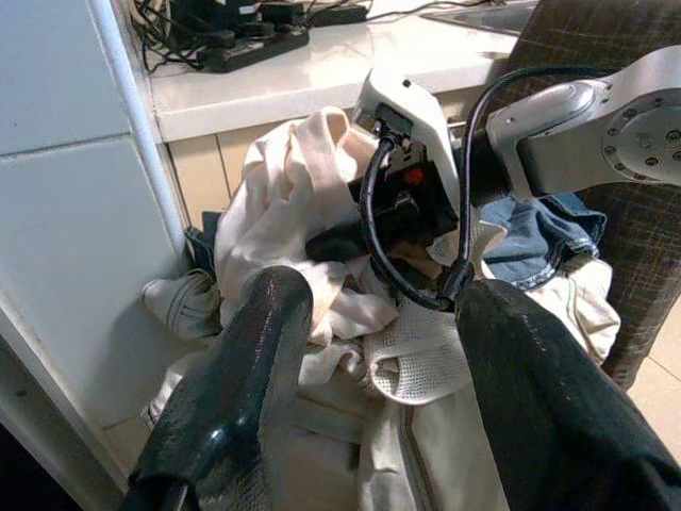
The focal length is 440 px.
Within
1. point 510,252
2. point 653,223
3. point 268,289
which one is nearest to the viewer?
point 268,289

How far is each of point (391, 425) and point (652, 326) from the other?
16.54 inches

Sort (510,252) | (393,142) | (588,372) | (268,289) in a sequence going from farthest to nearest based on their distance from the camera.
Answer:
(510,252) → (393,142) → (268,289) → (588,372)

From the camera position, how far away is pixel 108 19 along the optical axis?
0.248 metres

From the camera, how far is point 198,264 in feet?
1.160

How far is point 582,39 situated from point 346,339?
0.501 m

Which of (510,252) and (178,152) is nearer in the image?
(510,252)

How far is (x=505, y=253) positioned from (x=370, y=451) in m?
0.206

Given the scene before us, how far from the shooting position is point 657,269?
49.3 cm

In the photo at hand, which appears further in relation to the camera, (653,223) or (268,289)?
(653,223)

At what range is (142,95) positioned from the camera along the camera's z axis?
0.285 m

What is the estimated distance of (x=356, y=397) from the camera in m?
0.307

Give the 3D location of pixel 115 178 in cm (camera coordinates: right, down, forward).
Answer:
(-15.8, -5.3, 29.7)

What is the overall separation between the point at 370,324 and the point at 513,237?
0.188m

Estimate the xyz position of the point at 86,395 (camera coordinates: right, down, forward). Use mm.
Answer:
(-230, 125, 382)

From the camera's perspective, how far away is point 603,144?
228 mm

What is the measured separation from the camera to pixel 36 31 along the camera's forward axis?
23.5 cm

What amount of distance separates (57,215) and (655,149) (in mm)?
362

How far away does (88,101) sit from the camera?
264 millimetres

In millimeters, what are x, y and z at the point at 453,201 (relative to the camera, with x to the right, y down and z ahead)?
(64, -31, 253)

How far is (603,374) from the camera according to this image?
0.066 metres

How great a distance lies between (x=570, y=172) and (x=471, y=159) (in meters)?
0.056

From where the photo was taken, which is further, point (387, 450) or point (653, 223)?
point (653, 223)
